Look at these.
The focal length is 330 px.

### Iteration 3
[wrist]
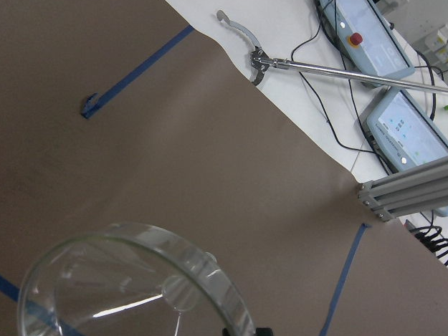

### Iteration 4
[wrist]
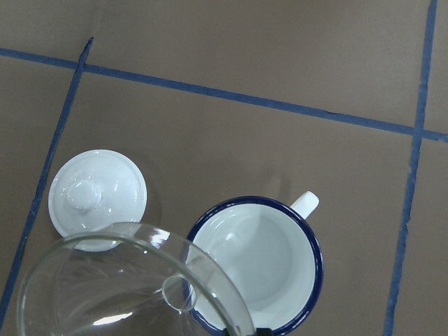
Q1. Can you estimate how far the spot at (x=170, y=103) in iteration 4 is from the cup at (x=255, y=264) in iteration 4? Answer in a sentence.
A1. I get 20.5cm.

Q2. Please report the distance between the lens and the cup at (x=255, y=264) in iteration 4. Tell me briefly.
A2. 29.8cm.

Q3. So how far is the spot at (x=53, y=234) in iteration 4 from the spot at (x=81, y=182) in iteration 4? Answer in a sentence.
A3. The distance is about 7.6cm.

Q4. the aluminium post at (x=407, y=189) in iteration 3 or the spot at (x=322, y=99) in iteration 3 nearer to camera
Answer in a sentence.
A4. The aluminium post at (x=407, y=189) in iteration 3 is nearer the lens.

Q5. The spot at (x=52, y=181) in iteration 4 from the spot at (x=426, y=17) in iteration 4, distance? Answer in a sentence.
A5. I get 47.0cm.

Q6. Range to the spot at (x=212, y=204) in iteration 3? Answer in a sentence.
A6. It's 41.2cm away.

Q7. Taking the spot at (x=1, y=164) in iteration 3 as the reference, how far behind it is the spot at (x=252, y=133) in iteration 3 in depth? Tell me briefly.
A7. Roughly 15.5cm farther from the camera.

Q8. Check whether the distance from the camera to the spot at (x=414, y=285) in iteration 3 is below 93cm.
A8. yes

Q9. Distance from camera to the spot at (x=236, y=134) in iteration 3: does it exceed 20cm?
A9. yes

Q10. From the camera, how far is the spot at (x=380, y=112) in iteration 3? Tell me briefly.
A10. 77.4cm.

